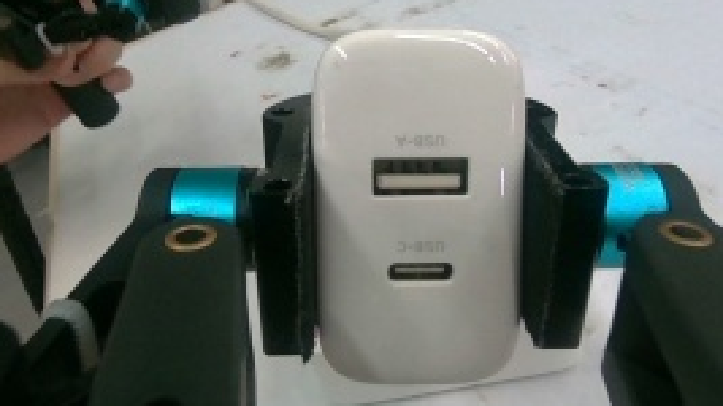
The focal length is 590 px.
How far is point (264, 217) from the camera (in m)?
0.082
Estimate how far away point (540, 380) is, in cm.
18.4
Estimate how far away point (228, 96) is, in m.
0.414
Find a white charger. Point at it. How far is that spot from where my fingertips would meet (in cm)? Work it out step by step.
Where the fingertips would meet: pixel (403, 209), depth ≈ 11.2 cm
White charger: pixel (418, 90), depth ≈ 9.0 cm
Forward = object depth - fingertip depth = 9.0 - 11.2 = -2.2 cm
Right of the fingertips ≈ 0.0 cm
Down from the fingertips ≈ -1.9 cm
Straight-line distance = sqrt(forward^2 + right^2 + down^2) = sqrt((-2.2)^2 + 0.0^2 + (-1.9)^2) = 2.9 cm
